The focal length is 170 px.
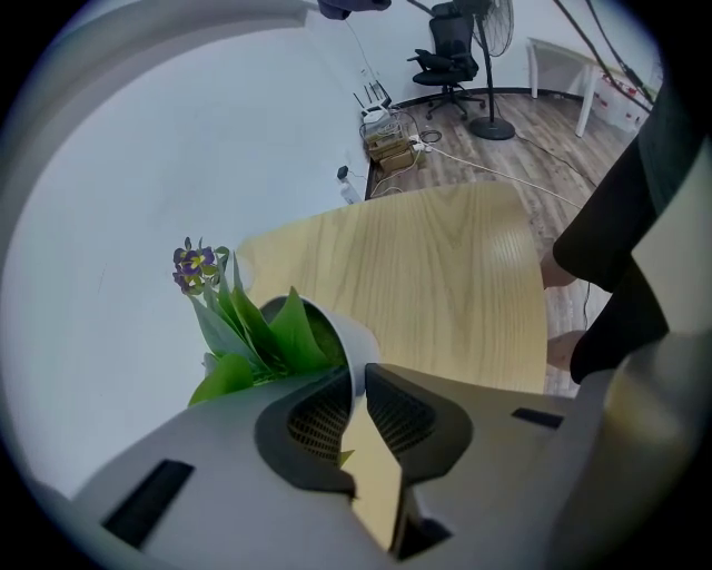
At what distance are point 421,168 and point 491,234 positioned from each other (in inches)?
53.25

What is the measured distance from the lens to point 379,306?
19.8 cm

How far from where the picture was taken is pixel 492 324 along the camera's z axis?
138mm

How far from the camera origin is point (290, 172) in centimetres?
58.7

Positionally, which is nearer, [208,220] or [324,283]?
[324,283]

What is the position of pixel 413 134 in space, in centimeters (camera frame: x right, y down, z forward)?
(47.8, -127.6, 108.8)

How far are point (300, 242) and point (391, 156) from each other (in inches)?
53.79

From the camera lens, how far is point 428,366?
155 mm

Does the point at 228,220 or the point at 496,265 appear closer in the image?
the point at 496,265

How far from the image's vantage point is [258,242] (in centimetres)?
38.0

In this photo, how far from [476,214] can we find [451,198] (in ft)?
0.135

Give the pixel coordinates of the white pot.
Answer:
(347, 333)

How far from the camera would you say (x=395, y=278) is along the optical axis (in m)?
0.199

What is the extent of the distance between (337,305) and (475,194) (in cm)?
23.9

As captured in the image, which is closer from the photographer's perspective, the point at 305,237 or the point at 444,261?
the point at 444,261

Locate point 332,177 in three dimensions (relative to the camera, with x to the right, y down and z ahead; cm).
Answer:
(-13.6, -60.0, 83.4)

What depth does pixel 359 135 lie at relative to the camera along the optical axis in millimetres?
1140

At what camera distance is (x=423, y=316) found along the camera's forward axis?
0.173 metres
